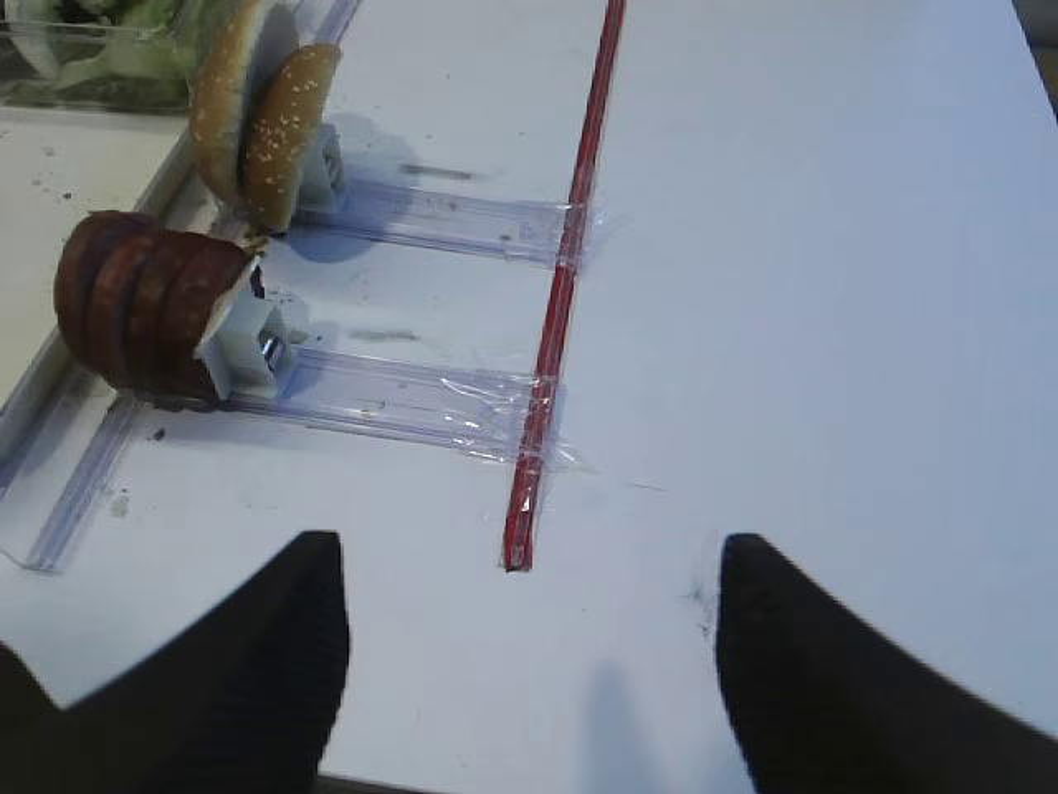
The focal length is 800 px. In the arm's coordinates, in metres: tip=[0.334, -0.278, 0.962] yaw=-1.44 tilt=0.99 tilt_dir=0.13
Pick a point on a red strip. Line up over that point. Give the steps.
Red strip: pixel (562, 282)
Where the gripper would land: (527, 782)
Gap right in the picture ≈ 0.016 m
Gap up in the picture ≈ 0.213 m
Picture right, in the arm's axes = (cos(yaw), sin(yaw)) = (cos(-1.44), sin(-1.44)) = (0.130, -0.991)
Picture up, in the arm's axes = (-sin(yaw), cos(yaw)) = (0.991, 0.130)
Move = gap right · picture right + gap up · picture up = 0.016 · (0.130, -0.991) + 0.213 · (0.991, 0.130) = (0.213, 0.012) m
Target = tip + move = (0.334, -0.278) + (0.213, 0.012) = (0.547, -0.266) m
Distance to move = √(0.213² + 0.012²) = 0.213 m
Lined up already (within 0.02 m)? 0.213 ≥ 0.02, so no
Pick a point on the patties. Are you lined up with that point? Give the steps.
Patties: pixel (142, 305)
Where the gripper would land: (527, 782)
Gap right in the picture ≈ -0.139 m
Gap up in the picture ≈ 0.145 m
Picture right, in the arm's axes = (cos(yaw), sin(yaw)) = (cos(-1.44), sin(-1.44)) = (0.130, -0.991)
Picture up, in the arm's axes = (-sin(yaw), cos(yaw)) = (0.991, 0.130)
Move = gap right · picture right + gap up · picture up = -0.139 · (0.130, -0.991) + 0.145 · (0.991, 0.130) = (0.126, 0.157) m
Target = tip + move = (0.334, -0.278) + (0.126, 0.157) = (0.460, -0.121) m
Distance to move = √(0.126² + 0.157²) = 0.201 m
Lined up (within 0.02 m)? 0.201 ≥ 0.02, so no
